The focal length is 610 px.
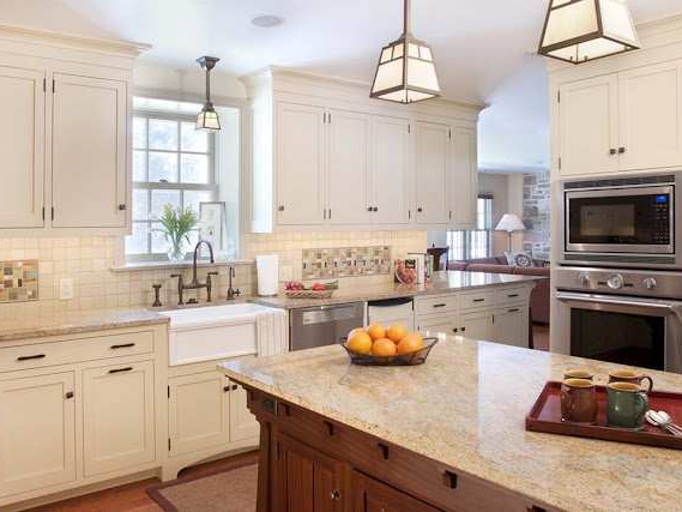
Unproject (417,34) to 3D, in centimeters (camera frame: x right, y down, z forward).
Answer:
(43, -125, 344)

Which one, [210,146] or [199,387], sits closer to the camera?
[199,387]

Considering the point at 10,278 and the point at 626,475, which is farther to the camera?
the point at 10,278

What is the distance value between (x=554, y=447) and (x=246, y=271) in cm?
314

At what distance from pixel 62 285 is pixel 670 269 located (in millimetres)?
3382

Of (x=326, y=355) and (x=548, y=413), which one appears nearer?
(x=548, y=413)

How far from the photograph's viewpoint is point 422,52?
2154 millimetres

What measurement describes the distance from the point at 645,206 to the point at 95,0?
2997mm

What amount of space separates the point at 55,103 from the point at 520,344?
4108 mm

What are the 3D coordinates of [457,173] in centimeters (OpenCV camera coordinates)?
(102, -72, 535)

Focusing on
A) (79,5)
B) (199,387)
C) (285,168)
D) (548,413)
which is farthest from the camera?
(285,168)

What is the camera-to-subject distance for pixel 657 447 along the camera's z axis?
1388 millimetres

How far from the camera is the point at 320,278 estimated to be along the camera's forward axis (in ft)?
15.4

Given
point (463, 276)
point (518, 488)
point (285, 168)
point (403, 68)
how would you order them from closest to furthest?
point (518, 488) → point (403, 68) → point (285, 168) → point (463, 276)

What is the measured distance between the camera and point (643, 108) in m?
3.38

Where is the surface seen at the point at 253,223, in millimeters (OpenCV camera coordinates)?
(-618, -228, 4295)

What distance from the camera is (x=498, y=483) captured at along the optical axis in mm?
1245

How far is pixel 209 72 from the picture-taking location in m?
3.98

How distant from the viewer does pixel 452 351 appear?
2406 millimetres

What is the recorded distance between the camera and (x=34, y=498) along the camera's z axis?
296cm

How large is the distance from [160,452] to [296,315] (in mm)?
1121

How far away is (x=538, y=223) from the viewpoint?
484 inches

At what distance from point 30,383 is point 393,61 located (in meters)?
2.25
